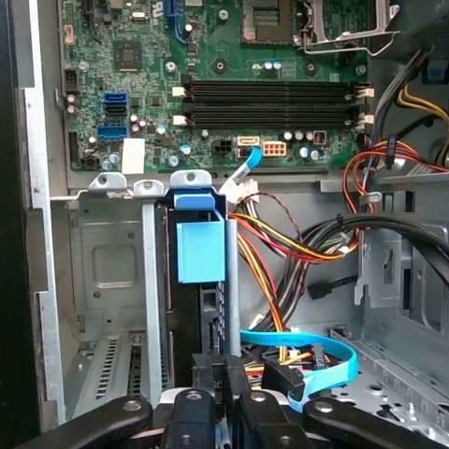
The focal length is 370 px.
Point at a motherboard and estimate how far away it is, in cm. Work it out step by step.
Location: (178, 84)
Endpoints: (64, 86), (366, 86)
Apparent span = 366 - 64 = 302 px
Real span ≈ 23.3 cm
Depth = focal length * real span / apparent span = 370 * 23.3 / 302 = 28.5 cm
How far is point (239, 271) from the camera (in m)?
0.321
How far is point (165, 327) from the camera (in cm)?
16.5
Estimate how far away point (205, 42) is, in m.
0.287
